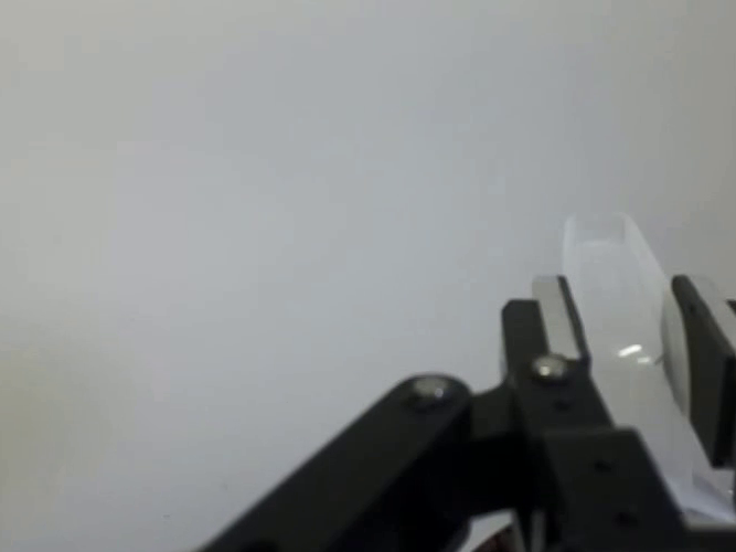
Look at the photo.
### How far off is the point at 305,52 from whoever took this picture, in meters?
0.771

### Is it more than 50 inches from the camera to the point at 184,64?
Nope

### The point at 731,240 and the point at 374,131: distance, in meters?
0.522

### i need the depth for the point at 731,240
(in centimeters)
101.7

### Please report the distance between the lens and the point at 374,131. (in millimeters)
811

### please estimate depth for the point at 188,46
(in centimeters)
72.7

